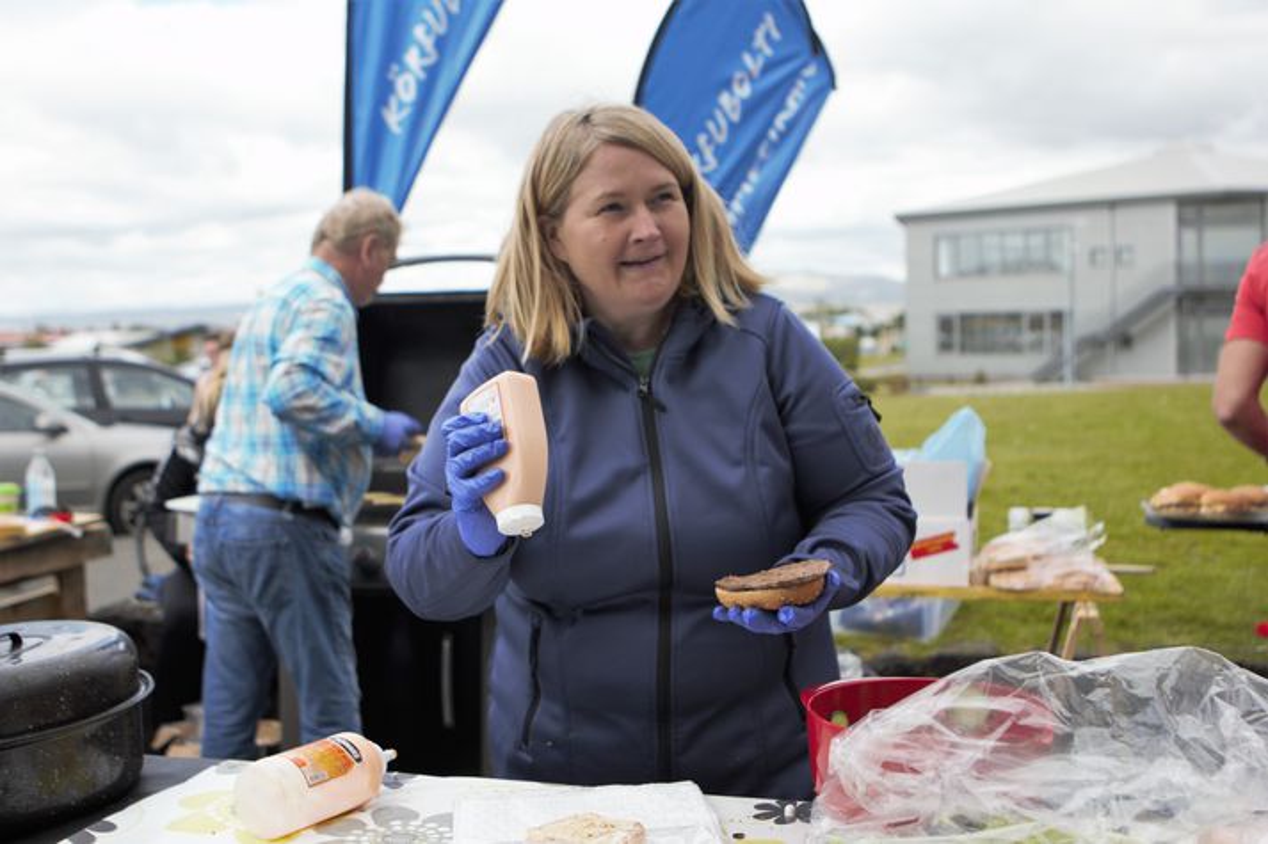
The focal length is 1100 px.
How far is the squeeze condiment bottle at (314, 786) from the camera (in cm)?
143.5
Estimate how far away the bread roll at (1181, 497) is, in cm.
388.9
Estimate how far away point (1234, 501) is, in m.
3.81
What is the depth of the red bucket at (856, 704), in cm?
140.5
